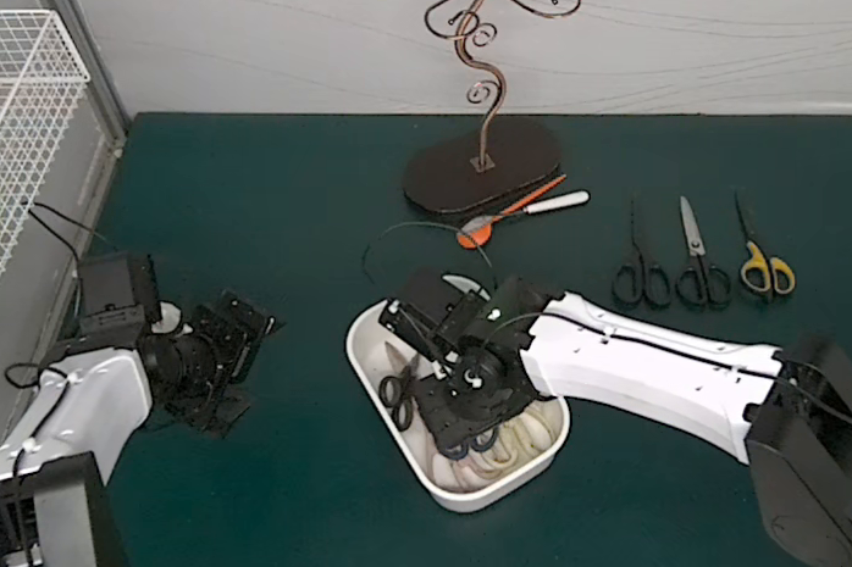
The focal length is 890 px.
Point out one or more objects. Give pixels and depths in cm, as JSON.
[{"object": "black handled steel scissors", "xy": [706, 283], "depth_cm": 105.8}, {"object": "bronze jewelry tree stand", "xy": [490, 165], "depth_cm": 116.9}]
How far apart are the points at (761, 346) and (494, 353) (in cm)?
19.2
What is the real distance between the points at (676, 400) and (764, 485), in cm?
7.2
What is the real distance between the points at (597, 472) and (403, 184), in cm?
44.7
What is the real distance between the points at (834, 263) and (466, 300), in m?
0.553
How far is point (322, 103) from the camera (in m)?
1.241
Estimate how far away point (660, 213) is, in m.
1.138
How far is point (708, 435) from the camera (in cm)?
56.5
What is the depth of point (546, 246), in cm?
111.6
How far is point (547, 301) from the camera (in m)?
0.660
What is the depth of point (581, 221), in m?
1.138
